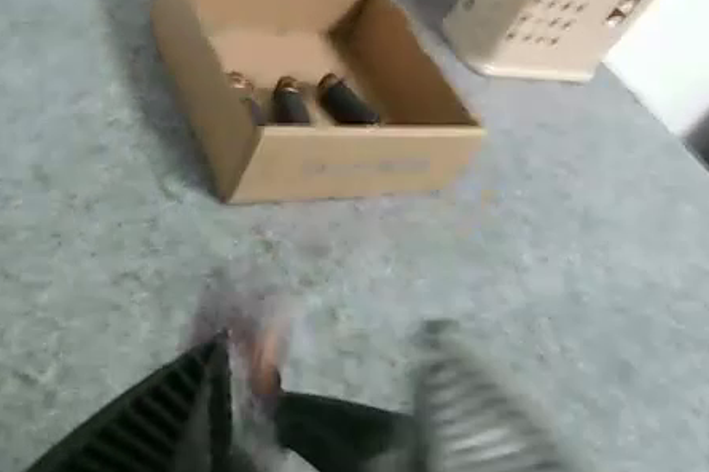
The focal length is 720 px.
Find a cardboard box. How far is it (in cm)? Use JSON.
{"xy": [268, 21], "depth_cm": 47.6}
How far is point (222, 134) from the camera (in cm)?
36.5
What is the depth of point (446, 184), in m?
0.438
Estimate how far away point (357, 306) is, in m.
0.357
